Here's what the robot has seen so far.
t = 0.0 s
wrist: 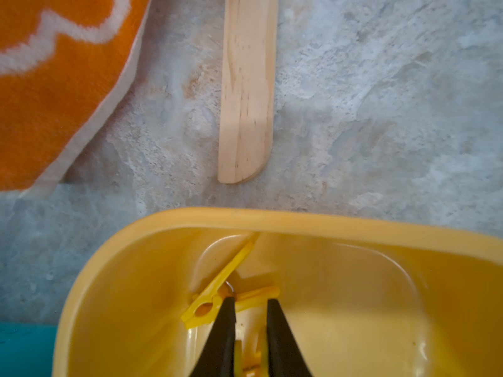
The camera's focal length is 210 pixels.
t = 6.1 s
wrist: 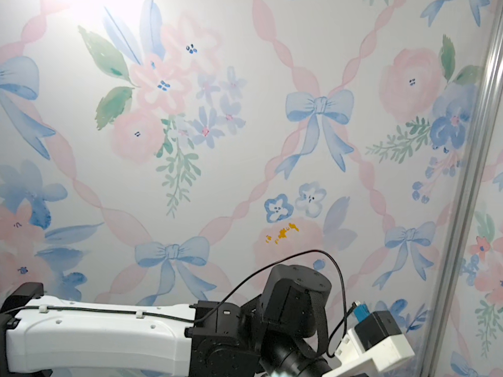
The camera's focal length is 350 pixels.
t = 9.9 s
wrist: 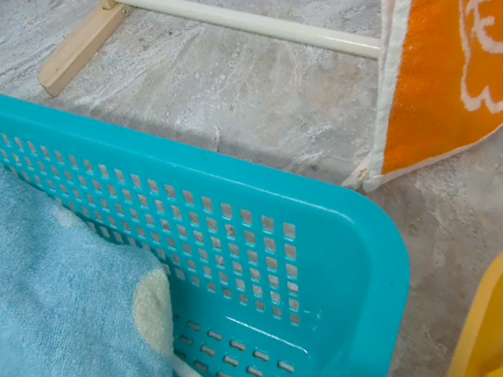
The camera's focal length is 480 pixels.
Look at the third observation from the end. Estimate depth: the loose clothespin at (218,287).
about 11.7 cm

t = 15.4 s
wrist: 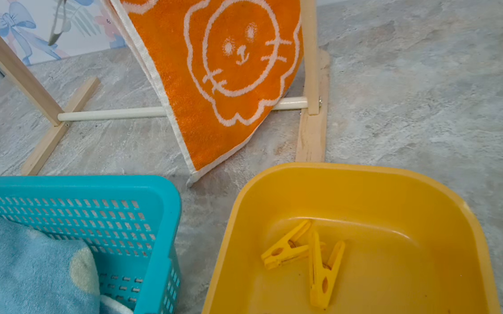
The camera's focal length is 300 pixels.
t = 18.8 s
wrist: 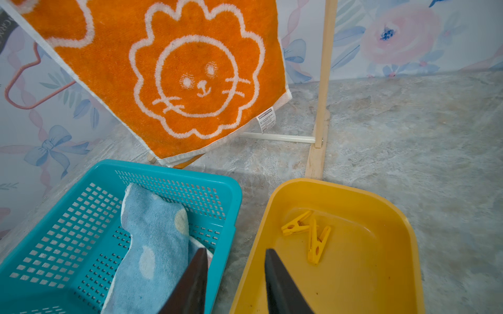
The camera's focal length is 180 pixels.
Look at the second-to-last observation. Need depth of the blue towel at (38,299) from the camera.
about 23.7 cm

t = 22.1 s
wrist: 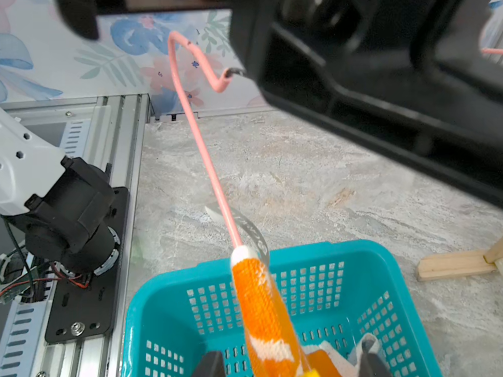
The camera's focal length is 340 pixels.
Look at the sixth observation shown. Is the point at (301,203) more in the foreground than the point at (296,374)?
no

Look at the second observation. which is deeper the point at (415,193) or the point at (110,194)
the point at (415,193)

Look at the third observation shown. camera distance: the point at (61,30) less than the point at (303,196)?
no

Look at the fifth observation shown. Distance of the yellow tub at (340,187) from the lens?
about 24.5 cm

